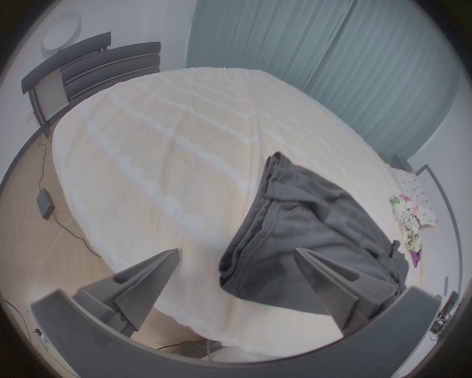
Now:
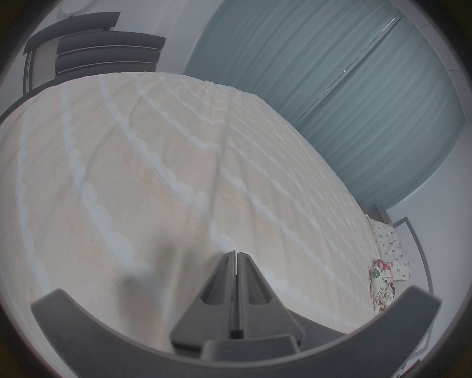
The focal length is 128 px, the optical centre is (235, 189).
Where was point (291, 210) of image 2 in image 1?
[302, 130]
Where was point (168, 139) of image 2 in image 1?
[224, 100]
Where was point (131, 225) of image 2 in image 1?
[228, 123]
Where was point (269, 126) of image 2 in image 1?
[278, 91]
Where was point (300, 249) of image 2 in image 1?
[312, 147]
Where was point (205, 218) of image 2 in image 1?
[257, 120]
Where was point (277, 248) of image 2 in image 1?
[296, 141]
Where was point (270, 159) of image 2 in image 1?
[283, 107]
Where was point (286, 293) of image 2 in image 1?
[307, 159]
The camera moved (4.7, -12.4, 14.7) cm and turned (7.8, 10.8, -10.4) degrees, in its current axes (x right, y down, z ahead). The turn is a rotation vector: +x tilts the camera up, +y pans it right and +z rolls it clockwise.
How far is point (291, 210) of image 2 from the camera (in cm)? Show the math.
Same point in image 1: (302, 130)
Lens distortion: too large to triangulate
Depth ≈ 21.3 cm
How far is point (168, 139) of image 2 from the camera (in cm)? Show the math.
Same point in image 1: (224, 100)
Lens distortion: too large to triangulate
Depth ≈ 15.7 cm
